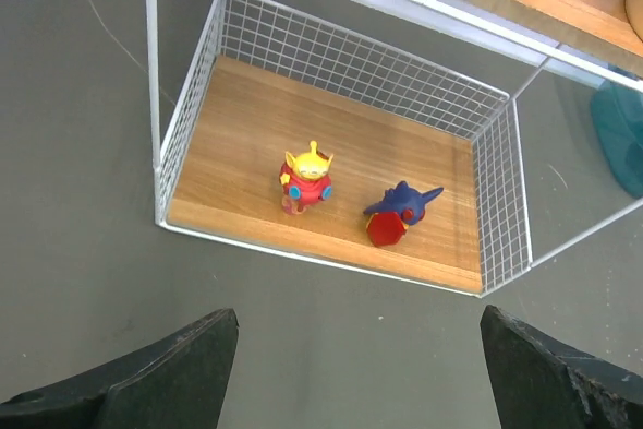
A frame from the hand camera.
**Is the bottom board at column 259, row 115 beyond where the jaws end up after a 600 mm advance along their pointing direction?
[a] Yes
[b] No**
[b]

**Along the gripper's axis, how far is the tiny purple toy ahead of the jaws?
[a] 386 mm
[b] 176 mm**
[b]

**Which way is the red-and-yellow figurine at column 306, row 182 from the gripper, left or right?
[a] right
[b] left**
[b]

